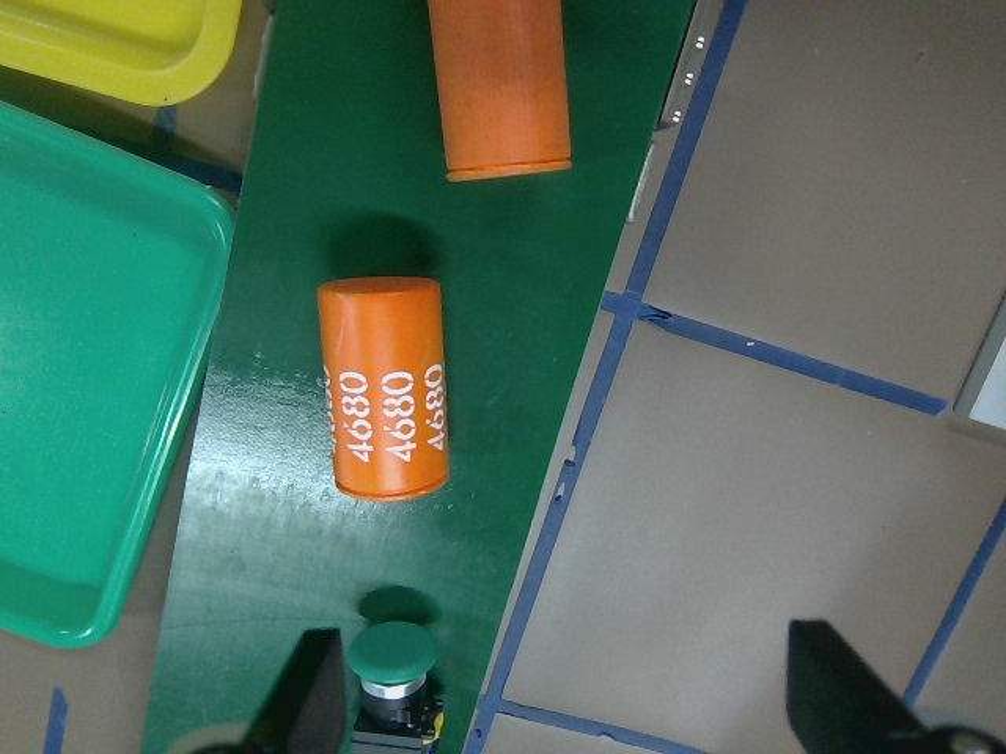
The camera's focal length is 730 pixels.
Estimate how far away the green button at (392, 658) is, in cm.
31.8
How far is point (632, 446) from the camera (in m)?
0.393
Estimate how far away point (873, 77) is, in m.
0.352
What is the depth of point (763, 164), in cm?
36.0
